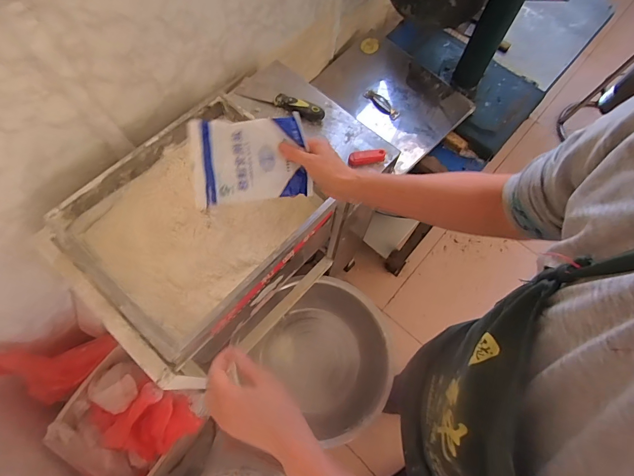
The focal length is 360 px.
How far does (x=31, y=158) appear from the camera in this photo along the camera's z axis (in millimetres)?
577

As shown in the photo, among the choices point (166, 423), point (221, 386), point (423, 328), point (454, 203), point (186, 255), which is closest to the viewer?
point (221, 386)

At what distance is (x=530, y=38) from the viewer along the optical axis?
3.603ft

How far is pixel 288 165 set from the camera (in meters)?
0.523

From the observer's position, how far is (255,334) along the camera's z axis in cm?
96.1

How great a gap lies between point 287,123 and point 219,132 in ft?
0.316

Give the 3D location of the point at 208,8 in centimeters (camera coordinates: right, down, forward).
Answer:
(-19.4, -41.0, 64.7)

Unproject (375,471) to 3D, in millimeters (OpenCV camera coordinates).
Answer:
(185, 742, 1153)

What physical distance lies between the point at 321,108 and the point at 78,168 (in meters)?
0.473

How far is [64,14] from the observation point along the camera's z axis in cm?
48.1

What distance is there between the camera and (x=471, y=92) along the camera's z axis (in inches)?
38.46

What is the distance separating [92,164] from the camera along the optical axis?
67.9 centimetres

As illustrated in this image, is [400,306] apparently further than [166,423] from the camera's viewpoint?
Yes

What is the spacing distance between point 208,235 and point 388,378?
0.703 metres

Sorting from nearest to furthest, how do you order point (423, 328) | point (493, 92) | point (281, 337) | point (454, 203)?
point (454, 203) < point (493, 92) < point (281, 337) < point (423, 328)

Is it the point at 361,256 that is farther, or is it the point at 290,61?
the point at 361,256

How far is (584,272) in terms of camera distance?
214 mm

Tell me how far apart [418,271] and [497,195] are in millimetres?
936

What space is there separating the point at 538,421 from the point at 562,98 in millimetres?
1902

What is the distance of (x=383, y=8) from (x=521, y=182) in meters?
1.017

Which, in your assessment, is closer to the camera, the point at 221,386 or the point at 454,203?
the point at 221,386

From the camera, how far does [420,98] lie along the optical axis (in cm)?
99.0

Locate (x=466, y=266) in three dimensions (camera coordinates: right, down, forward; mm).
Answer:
(539, 103, 1309)
